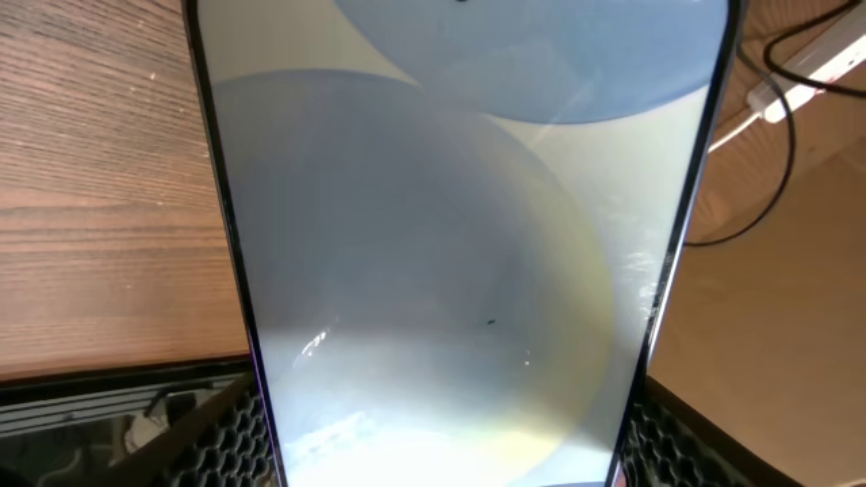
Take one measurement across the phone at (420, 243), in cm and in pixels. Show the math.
Physical span ≈ 7.5 cm
Edges: (230, 243), (681, 243)
Span in pixels = 681 - 230 = 451 px
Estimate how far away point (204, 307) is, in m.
0.340
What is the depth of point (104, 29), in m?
0.160
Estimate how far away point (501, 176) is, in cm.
6.8
